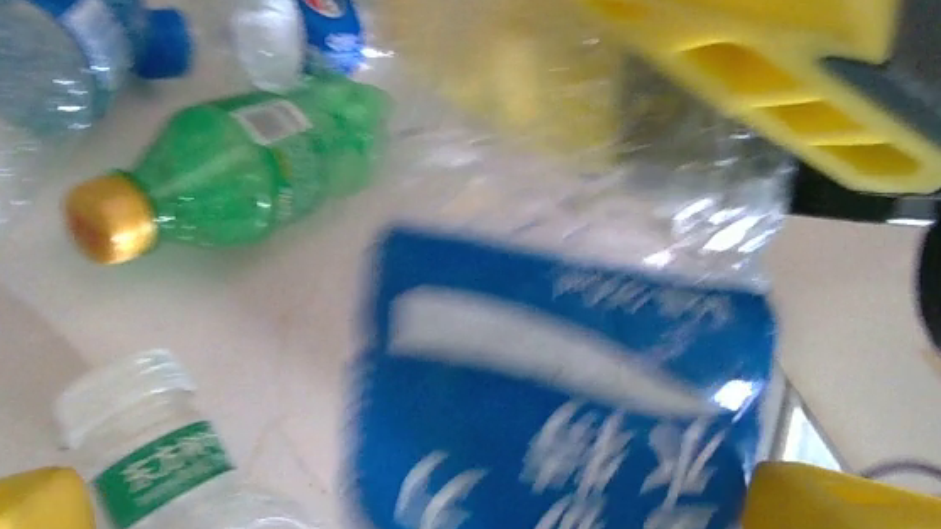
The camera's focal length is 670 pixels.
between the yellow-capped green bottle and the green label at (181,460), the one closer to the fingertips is the green label.
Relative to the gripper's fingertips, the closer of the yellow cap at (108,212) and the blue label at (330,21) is the yellow cap.
